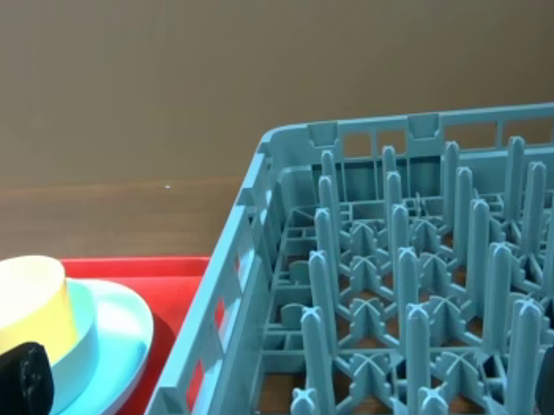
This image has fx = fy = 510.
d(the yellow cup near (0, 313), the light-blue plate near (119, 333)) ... 9.9 cm
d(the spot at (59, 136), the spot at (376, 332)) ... 52.0 cm
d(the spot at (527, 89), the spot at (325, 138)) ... 25.3 cm
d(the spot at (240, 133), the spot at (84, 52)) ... 21.2 cm
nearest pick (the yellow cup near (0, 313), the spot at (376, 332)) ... The yellow cup near (0, 313)
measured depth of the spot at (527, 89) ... 55.0 cm
